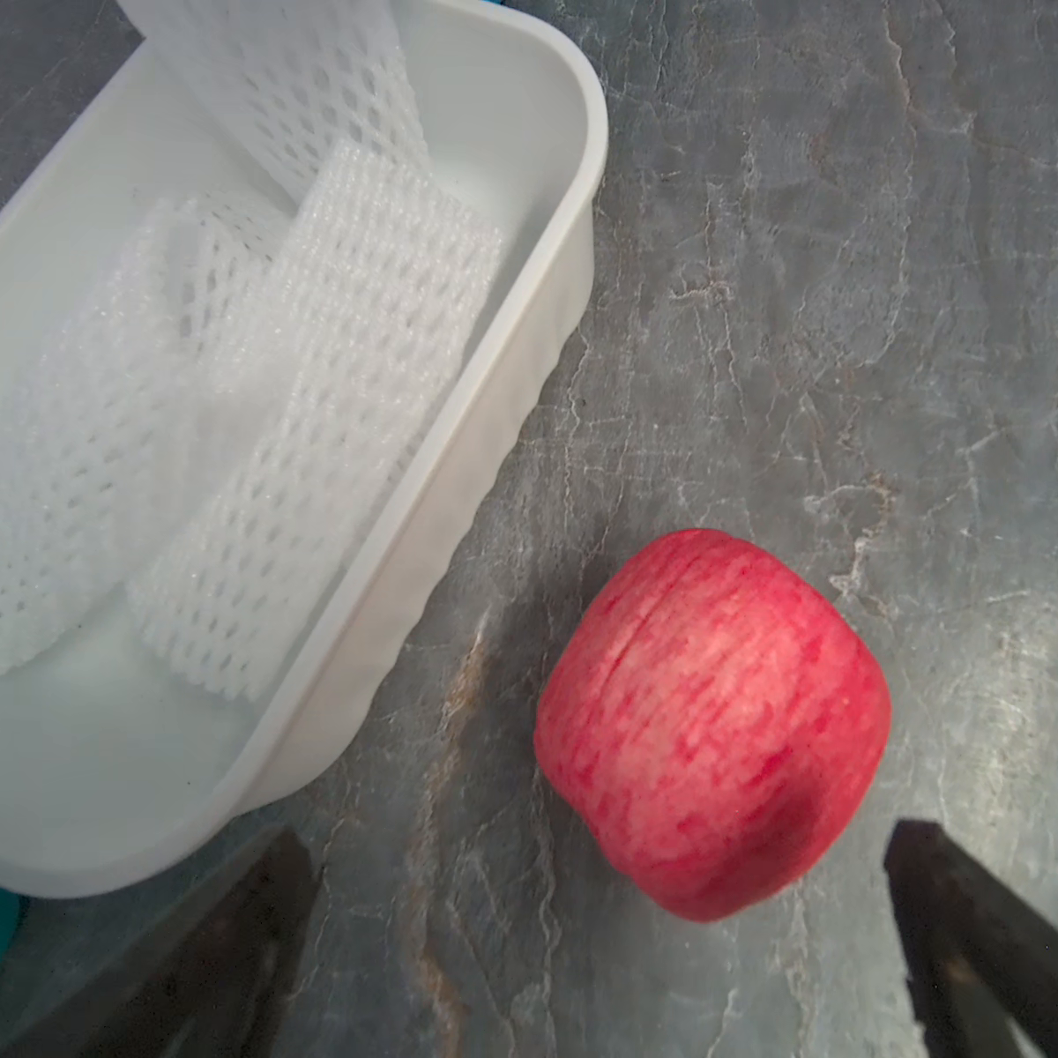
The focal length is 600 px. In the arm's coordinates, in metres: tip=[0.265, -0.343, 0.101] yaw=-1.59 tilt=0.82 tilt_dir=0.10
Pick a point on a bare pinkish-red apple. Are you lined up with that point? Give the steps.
Bare pinkish-red apple: pixel (711, 725)
Going straight down, the gripper lands at: (600, 836)
Gap right in the picture: about 0.022 m
Gap up in the picture: about 0.018 m
Picture right, in the arm's axes = (cos(yaw), sin(yaw)) = (cos(-1.59), sin(-1.59)) = (-0.019, -1.000)
Picture up, in the arm's axes = (-sin(yaw), cos(yaw)) = (1.000, -0.019)
Move = gap right * picture right + gap up * picture up = 0.022 * (-0.019, -1.000) + 0.018 * (1.000, -0.019) = (0.018, -0.022) m
Goal = tip + move = (0.265, -0.343) + (0.018, -0.022) = (0.283, -0.365) m
Distance to move = sqrt(0.018^2 + (-0.022)^2) = 0.028 m
Lined up (within 0.02 m)? 0.028 >= 0.02, so no
